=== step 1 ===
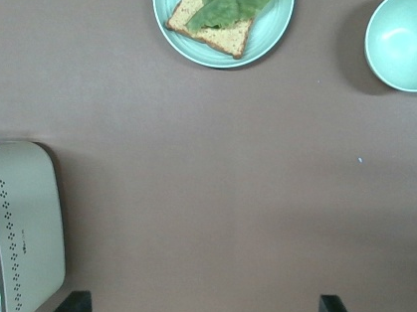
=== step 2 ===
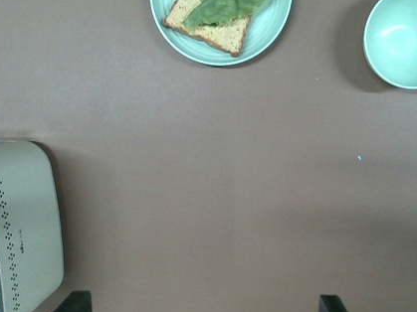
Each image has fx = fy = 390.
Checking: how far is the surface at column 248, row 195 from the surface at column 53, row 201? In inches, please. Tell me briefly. 11.6 inches
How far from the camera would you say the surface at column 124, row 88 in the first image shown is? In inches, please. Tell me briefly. The depth is 23.5 inches.
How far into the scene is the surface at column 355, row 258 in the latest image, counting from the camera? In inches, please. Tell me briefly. Roughly 22.8 inches.
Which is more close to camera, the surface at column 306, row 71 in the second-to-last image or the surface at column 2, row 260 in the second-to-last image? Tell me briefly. Should be the surface at column 2, row 260 in the second-to-last image.
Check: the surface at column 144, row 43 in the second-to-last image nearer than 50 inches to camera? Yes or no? Yes
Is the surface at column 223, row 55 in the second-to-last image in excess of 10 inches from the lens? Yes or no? Yes
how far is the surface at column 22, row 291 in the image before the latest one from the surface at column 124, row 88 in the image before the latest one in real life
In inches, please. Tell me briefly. Somewhere around 12.4 inches.
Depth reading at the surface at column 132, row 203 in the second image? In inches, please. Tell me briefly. Around 24.0 inches.
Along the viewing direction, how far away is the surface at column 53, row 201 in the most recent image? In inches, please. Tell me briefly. Somewhere near 23.4 inches.
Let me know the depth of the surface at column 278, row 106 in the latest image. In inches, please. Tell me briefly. The depth is 22.4 inches.
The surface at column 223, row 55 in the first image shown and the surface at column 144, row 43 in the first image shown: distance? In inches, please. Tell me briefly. Somewhere around 4.7 inches.
